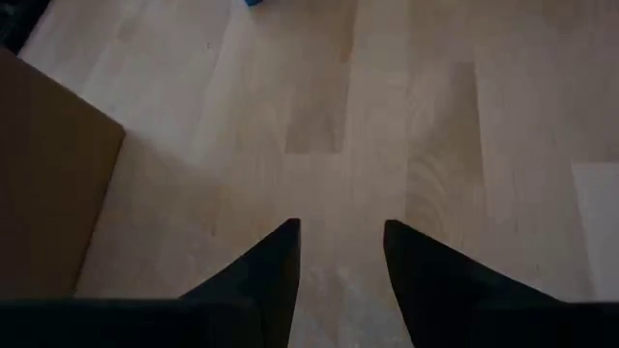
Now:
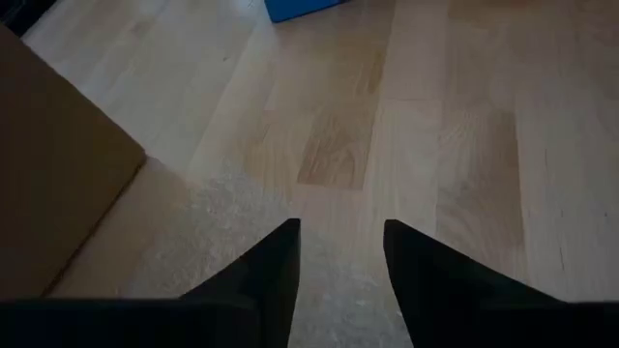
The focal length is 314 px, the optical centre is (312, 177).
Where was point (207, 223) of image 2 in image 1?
[209, 198]
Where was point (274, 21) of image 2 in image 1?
[249, 4]
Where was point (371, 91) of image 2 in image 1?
[344, 60]
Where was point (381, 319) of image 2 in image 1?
[364, 258]
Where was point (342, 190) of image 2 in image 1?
[324, 154]
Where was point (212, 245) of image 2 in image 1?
[216, 215]
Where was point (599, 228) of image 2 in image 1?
[548, 159]
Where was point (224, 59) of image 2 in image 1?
[207, 47]
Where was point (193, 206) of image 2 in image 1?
[196, 185]
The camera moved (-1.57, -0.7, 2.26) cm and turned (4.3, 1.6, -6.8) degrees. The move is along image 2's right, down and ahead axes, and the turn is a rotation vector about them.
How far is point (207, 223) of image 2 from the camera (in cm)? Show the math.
In image 1: (209, 198)
Lens distortion: small
Without the rotation = (209, 198) rotated by (-4.3, -1.6, 6.8) degrees = (195, 209)
Shift in y = 209 - 223 = -14 px
Pixels from centre = 209 - 177 = 32 px
Depth = (focal length × move down - pixels from centre × move ahead) / shift = (314 × (-0.7) - 32 × 2.26) / (-14) = (-219.8 - 72.32) / (-14) = -292.12 / (-14) = 20.9 cm
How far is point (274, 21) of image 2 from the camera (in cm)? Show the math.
In image 1: (249, 4)
Lens distortion: small
Without the rotation = (249, 4) rotated by (-4.3, -1.6, 6.8) degrees = (261, 26)
Shift in x = 261 - 274 = -13 px
Pixels from centre = 261 - 312 = -51 px
Depth = (focal length × move right - pixels from centre × move ahead) / shift = (314 × (-1.57) - (-51) × 2.26) / (-13) = (-492.98 - (-115.26)) / (-13) = -377.72 / (-13) = 29.1 cm
